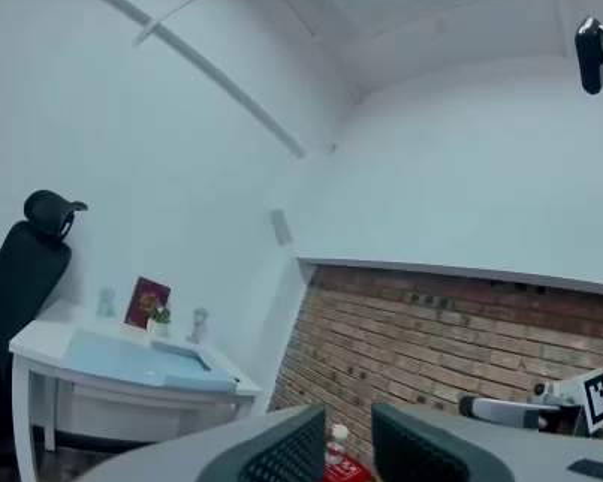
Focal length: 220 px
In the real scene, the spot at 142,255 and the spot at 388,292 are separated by 118.0cm, point to point.
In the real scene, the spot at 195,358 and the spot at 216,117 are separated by 123.3cm, point to point.
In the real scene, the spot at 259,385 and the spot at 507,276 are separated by 135.5cm, point to point.
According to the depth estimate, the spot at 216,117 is 125.9cm from the camera.
